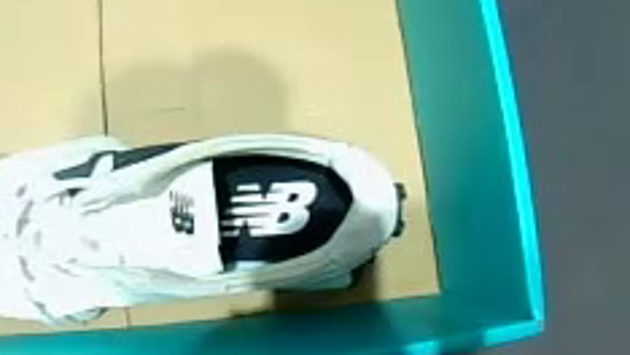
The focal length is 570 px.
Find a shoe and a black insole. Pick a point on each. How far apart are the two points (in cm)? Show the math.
Shoe: at (82, 227), depth ≈ 26.5 cm
Black insole: at (278, 205), depth ≈ 31.5 cm
Difference across the image ≈ 9.6 cm
Depth difference = 31.5 - 26.5 = 5.0 cm
Total distance = √(difference across the image² + depth difference²) = √(9.6² + 5.0²) = 10.8 cm
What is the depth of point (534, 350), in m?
0.395
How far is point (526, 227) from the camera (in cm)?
25.0
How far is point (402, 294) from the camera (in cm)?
37.5
